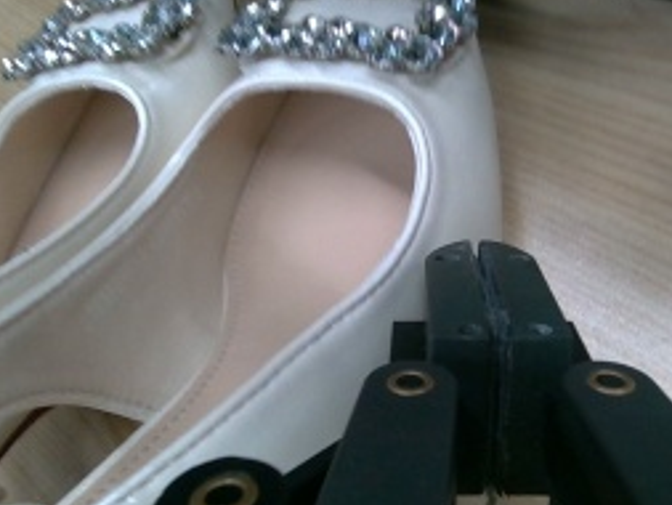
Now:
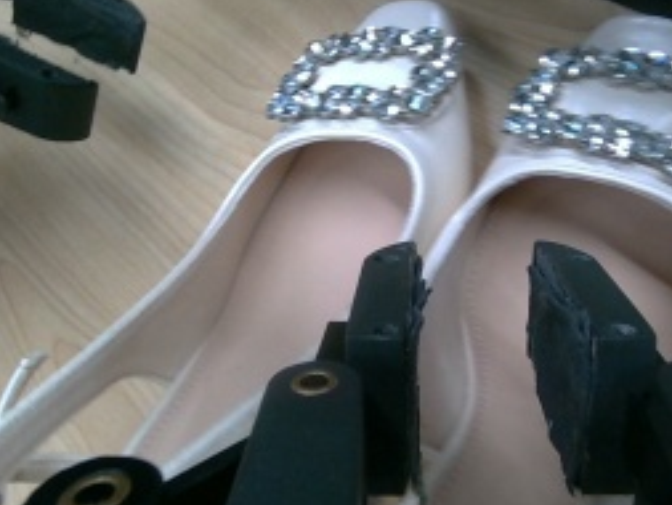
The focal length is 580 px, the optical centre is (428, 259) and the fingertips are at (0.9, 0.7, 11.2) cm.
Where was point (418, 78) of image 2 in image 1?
[151, 15]
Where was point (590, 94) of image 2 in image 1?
[321, 6]
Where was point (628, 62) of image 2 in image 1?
out of view
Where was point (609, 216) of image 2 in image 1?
[357, 137]
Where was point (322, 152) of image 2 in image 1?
[95, 120]
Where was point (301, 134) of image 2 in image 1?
[32, 89]
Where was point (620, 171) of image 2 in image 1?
[327, 72]
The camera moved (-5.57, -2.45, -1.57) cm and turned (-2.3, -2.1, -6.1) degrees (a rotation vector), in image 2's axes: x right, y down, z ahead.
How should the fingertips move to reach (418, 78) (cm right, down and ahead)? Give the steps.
Same point in image 1: (151, 15)
Lens distortion: small
Corrected for the turn = (151, 15) rotated by (2.3, 2.1, 6.1) degrees = (200, -36)
Disparity in x = 200 - 418 = -218 px
Pixels from centre = 200 - 428 = -228 px
Depth = (focal length * move right - pixels from centre * move ahead) / disparity = (580 * (-5.57) - (-228) * (-1.57)) / (-218) = (-3230.6 - 357.96) / (-218) = -3588.56 / (-218) = 16.5 cm
Right of the camera = (x - centre x) * depth / focal length = (418 - 428) * 16.5 / 580 = -0.3 cm
Down from the camera = (y - centre y) * depth / focal length = (78 - 259) * 16.5 / 580 = -5.1 cm
From the fingertips = (right, down, depth) - fingertips = (-0.3, -5.1, 16.5) - (0.9, 0.7, 11.2) = (-1.2, -5.8, 5.3) cm
Between the fingers? no
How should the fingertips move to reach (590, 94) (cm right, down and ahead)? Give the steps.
Same point in image 1: (321, 6)
Lens distortion: small
Corrected for the turn = (321, 6) rotated by (2.3, 2.1, 6.1) degrees = (370, -30)
Disparity in x = 370 - 590 = -220 px
Pixels from centre = 370 - 428 = -58 px
Depth = (focal length * move right - pixels from centre * move ahead) / disparity = (580 * (-5.57) - (-58) * (-1.57)) / (-220) = (-3230.6 - 91.06) / (-220) = -3321.66 / (-220) = 15.1 cm
Right of the camera = (x - centre x) * depth / focal length = (590 - 428) * 15.1 / 580 = 4.2 cm
Down from the camera = (y - centre y) * depth / focal length = (94 - 259) * 15.1 / 580 = -4.3 cm
From the fingertips = (right, down, depth) - fingertips = (4.2, -4.3, 15.1) - (0.9, 0.7, 11.2) = (3.3, -5.0, 3.9) cm
Between the fingers? no
